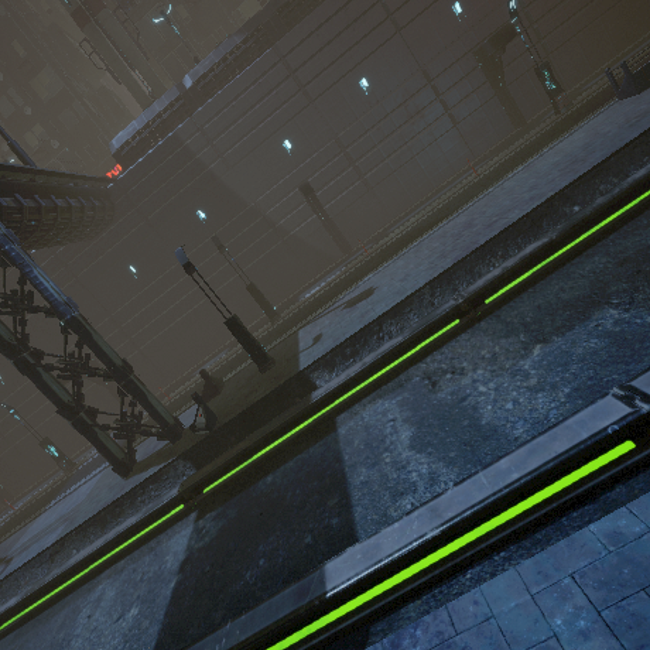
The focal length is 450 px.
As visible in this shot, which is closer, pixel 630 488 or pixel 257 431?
pixel 630 488

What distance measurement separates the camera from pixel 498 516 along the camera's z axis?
260 inches

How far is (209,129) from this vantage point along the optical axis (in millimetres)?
26043

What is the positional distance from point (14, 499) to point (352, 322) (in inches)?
1197

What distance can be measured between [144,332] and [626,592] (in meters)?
28.7

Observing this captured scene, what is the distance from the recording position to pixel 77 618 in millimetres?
12314

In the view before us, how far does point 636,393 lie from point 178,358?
2724 cm

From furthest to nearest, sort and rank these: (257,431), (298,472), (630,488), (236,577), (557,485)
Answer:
(257,431)
(298,472)
(236,577)
(557,485)
(630,488)

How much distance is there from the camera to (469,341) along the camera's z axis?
39.2 feet

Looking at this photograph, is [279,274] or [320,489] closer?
[320,489]

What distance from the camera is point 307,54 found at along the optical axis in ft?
83.5

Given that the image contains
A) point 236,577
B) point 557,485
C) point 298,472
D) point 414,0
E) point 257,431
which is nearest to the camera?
point 557,485

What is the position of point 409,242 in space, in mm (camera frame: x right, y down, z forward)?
(3630, -3659, 20416)

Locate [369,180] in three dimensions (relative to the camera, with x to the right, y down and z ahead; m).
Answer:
(2.54, -8.67, 27.43)

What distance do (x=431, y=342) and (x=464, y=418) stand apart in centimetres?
363

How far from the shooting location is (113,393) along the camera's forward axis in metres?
29.0

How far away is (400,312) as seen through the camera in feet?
47.2

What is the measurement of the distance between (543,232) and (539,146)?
8.58 m

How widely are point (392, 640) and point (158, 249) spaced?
2672 centimetres

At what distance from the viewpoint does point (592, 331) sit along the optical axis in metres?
9.28

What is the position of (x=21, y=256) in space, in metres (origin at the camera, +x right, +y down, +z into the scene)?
(-10.55, -2.38, 14.93)

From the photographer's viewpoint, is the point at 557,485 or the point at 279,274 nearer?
the point at 557,485

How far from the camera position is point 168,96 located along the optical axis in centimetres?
2624
